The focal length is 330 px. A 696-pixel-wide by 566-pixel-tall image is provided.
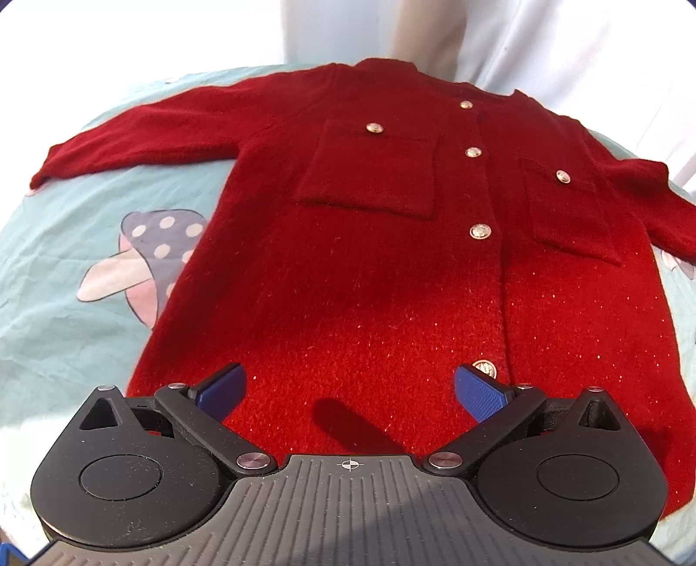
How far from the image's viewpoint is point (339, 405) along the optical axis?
6.89 inches

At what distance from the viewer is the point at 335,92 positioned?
1.104 ft

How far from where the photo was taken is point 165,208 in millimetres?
259

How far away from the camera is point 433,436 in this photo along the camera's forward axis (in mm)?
165

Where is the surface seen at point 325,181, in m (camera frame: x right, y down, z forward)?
(-0.016, -0.084, 0.259)

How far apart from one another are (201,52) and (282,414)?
561mm

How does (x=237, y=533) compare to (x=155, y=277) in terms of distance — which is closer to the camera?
(x=237, y=533)

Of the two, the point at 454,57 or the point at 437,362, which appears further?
the point at 454,57

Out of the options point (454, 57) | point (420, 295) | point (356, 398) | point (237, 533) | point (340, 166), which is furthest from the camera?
point (454, 57)

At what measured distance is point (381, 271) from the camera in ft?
0.719

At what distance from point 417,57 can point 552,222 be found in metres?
0.312

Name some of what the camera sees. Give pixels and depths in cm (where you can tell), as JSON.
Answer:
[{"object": "lowest gold button", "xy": [484, 369]}, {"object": "pale blue sheet", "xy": [65, 305]}, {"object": "small red cardigan", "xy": [370, 244], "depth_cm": 23.0}]

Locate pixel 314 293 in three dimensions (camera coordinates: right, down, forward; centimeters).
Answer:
(-2.0, 0.6, 21.0)

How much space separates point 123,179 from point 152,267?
145mm

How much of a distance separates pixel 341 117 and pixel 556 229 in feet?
0.783

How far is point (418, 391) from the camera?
179mm

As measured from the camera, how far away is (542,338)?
19.3 centimetres

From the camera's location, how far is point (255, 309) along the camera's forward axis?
0.203m
